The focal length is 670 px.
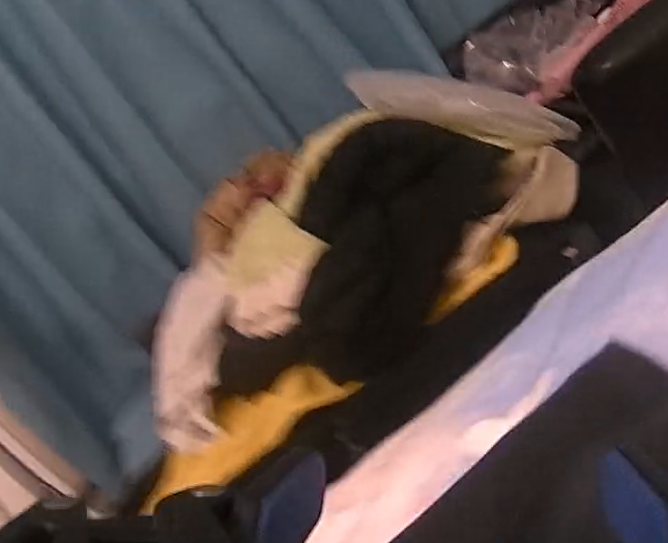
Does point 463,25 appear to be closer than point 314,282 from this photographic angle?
No

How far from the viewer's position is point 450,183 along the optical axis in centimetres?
87.1

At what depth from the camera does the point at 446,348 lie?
2.506 ft

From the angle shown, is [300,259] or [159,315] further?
[159,315]

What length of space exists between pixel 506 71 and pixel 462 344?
22.12 inches

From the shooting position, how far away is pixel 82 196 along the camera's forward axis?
1.274m

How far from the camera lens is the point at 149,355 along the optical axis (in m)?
1.366

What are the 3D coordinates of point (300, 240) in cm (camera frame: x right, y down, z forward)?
(-4.4, -4.0, 88.8)

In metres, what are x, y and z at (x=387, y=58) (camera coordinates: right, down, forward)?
(0.093, -0.409, 1.258)

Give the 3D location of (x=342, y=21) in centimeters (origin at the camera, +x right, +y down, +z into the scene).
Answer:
(0.3, -47.5, 123.5)

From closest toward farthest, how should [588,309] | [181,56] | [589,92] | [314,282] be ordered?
1. [588,309]
2. [589,92]
3. [314,282]
4. [181,56]

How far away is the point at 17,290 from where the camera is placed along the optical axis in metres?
1.264

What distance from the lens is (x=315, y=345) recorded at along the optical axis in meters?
0.845

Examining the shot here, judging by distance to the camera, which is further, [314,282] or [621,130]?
[314,282]

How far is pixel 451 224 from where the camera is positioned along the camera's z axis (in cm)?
84.4

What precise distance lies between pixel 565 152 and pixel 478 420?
0.676m

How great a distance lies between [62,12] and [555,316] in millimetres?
1184

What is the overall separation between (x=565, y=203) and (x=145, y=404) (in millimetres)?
872

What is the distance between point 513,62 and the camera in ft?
3.593

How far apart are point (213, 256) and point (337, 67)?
0.429m

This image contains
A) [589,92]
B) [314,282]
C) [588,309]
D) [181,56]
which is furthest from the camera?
[181,56]

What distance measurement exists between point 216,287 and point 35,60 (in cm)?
60.9

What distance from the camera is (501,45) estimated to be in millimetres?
1111
